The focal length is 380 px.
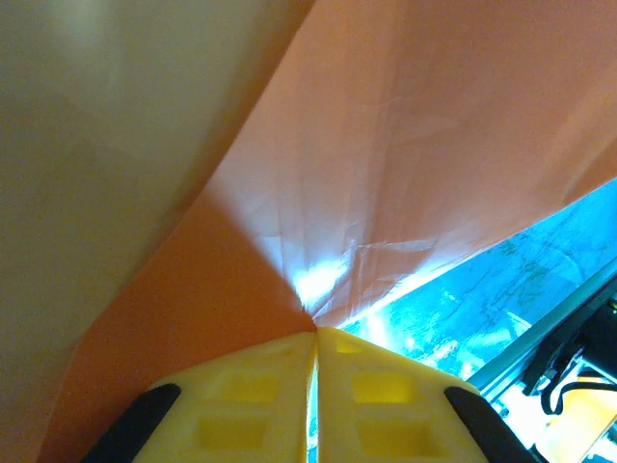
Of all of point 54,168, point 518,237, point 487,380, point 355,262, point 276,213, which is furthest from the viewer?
point 487,380

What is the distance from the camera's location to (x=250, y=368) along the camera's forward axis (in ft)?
0.232

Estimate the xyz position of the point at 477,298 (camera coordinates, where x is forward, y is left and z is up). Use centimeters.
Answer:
(15.0, -6.8, -2.7)

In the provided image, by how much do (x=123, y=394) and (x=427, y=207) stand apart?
3.02 inches

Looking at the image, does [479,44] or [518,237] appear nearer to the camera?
[479,44]

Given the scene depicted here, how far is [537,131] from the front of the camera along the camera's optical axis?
11.0cm

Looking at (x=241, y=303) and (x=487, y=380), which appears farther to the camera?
(x=487, y=380)

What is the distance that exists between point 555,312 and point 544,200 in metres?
0.195

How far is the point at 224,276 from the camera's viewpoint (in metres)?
0.068

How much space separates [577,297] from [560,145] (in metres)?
0.235

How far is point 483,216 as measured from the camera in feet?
0.373

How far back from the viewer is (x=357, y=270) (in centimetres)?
9.0

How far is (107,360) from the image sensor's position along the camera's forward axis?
60 mm

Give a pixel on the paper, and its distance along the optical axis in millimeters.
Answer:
[289, 193], 68 millimeters

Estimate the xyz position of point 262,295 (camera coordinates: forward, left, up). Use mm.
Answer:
(76, 9, -13)

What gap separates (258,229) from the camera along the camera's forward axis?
68mm

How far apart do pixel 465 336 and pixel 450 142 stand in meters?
0.106

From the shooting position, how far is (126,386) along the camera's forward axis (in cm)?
6.5
